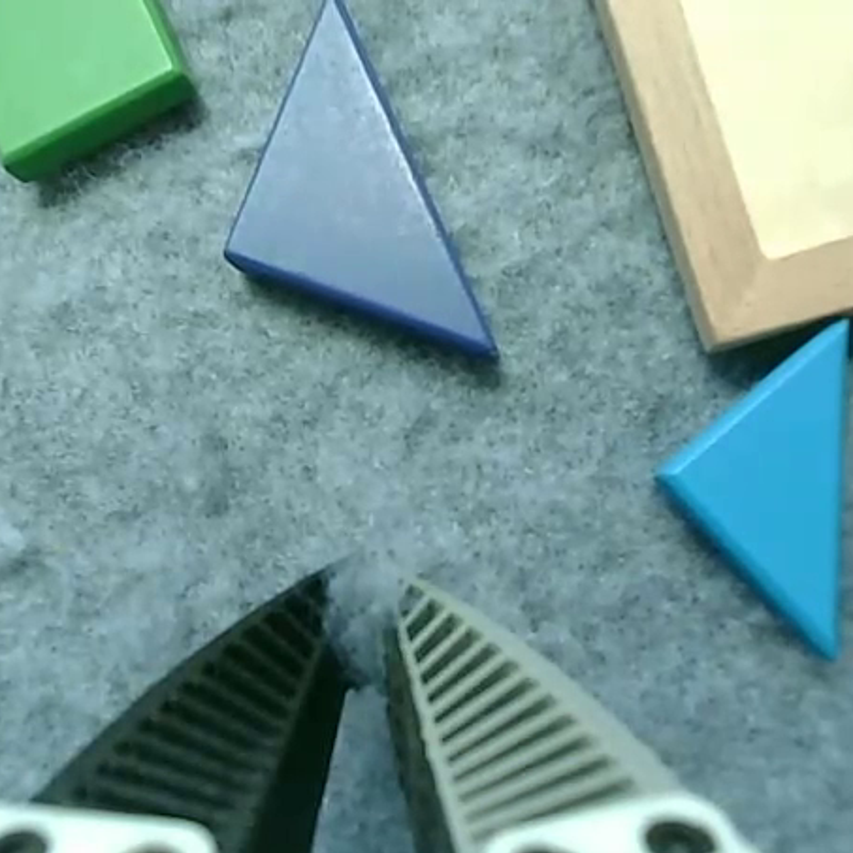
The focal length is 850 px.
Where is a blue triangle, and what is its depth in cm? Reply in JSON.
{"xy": [336, 225], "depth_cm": 13.1}
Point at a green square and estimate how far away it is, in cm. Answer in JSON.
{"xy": [68, 74], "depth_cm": 14.2}
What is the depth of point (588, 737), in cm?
8.8
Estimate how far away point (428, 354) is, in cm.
13.6
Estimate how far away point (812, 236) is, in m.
0.120
